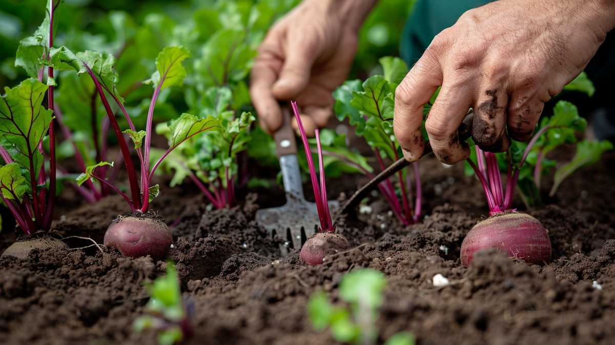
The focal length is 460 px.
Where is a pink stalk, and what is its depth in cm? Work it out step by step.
Pixel: (121, 144)
Edge pixels: (84, 62), (139, 205)
Apparent span = √((139 − 84)² + (205 − 62)²) = 153 px
True span ≈ 13.6 cm
Depth = focal length × true span ÷ apparent span = 460 × 13.6 ÷ 153 = 40.9 cm
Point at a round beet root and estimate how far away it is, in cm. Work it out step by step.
Pixel: (509, 239)
Edge pixels: (464, 239), (550, 242)
Apparent span = √((550 − 464)² + (242 − 239)²) = 86 px
True span ≈ 7.3 cm
Depth = focal length × true span ÷ apparent span = 460 × 7.3 ÷ 86 = 39.0 cm
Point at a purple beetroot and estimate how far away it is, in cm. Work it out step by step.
Pixel: (327, 226)
Edge pixels: (294, 102), (321, 263)
Apparent span = √((321 − 294)² + (263 − 102)²) = 163 px
True span ≈ 13.9 cm
Depth = focal length × true span ÷ apparent span = 460 × 13.9 ÷ 163 = 39.2 cm
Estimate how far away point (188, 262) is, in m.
0.39
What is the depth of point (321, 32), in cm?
62.1
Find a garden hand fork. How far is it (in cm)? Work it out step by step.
Pixel: (296, 204)
Edge pixels: (285, 104), (295, 248)
Apparent span = √((295 − 285)² + (248 − 104)²) = 144 px
True span ≈ 15.2 cm
Depth = focal length × true span ÷ apparent span = 460 × 15.2 ÷ 144 = 48.6 cm
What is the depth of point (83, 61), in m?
0.40
